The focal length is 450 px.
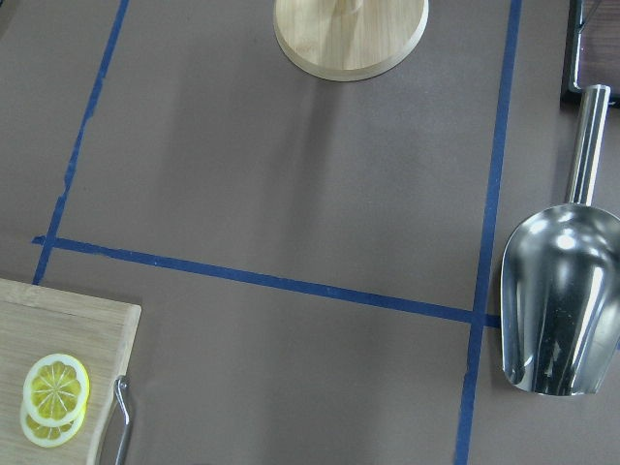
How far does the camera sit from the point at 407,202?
1.304 ft

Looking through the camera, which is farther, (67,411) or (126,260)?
(126,260)

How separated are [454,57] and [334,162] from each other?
151 mm

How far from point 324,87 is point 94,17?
269 millimetres

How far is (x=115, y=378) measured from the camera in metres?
0.383

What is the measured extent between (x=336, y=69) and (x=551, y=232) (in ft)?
0.775

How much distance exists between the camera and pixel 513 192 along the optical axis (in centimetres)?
38.8

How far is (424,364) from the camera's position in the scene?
36.7 centimetres

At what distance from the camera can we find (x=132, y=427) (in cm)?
38.4

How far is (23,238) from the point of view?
43.7 centimetres

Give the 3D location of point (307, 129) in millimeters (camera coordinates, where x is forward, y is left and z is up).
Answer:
(425, 3, 96)

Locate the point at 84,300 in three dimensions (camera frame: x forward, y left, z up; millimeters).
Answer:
(400, 202, -62)

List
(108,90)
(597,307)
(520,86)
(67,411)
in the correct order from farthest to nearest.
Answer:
(108,90) → (520,86) → (67,411) → (597,307)

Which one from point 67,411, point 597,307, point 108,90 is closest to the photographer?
point 597,307

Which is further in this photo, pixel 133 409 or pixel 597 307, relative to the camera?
pixel 133 409

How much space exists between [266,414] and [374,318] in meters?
0.120

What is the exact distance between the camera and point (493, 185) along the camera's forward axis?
1.283 ft

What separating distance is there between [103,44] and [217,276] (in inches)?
11.21

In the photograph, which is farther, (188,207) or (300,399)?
(188,207)

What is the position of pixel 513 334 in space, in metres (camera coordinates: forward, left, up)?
(0.345, -0.156, -0.080)

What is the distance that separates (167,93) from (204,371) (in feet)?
0.898

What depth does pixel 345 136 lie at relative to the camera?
418mm

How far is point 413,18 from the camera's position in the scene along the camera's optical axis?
0.424m
